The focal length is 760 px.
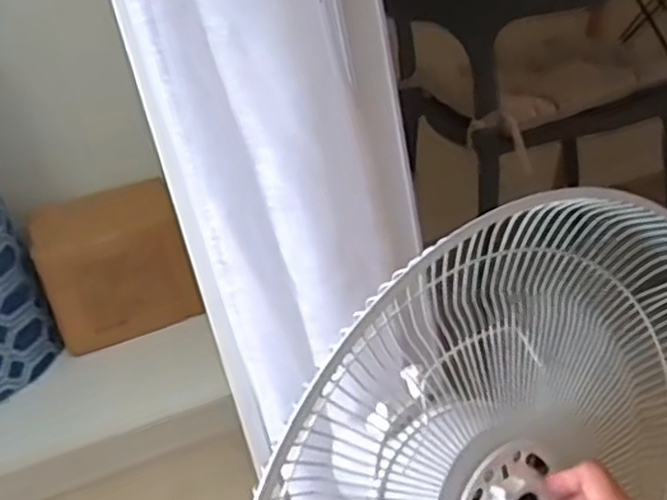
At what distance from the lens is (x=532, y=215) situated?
1.574ft

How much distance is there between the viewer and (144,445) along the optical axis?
1.432m

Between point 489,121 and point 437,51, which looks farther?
point 437,51

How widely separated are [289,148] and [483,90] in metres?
0.656

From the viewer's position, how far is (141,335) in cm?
150.2

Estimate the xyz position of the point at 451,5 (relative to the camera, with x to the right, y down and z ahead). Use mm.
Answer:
(207, -428, 1298)

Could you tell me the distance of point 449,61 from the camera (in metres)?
1.352

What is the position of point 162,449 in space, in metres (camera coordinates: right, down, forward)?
(-0.294, 0.352, 1.424)

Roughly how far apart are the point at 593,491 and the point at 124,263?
1107 millimetres

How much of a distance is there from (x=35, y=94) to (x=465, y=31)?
843 millimetres

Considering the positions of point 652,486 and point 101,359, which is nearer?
point 652,486

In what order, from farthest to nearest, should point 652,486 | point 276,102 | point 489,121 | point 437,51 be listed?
point 437,51 → point 489,121 → point 652,486 → point 276,102

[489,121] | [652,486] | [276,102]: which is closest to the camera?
[276,102]

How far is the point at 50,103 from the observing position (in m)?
1.568

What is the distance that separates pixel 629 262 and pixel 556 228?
8.5 centimetres

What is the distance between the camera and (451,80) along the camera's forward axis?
4.498ft

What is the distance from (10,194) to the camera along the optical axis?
1.641 meters

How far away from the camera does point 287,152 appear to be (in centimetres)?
55.2

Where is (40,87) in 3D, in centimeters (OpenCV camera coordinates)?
(-55.4, -31.6, 155.3)

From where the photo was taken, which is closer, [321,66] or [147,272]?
[321,66]

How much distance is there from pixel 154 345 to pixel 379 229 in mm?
980

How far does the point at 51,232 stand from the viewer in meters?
1.401

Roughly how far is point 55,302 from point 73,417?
214 mm
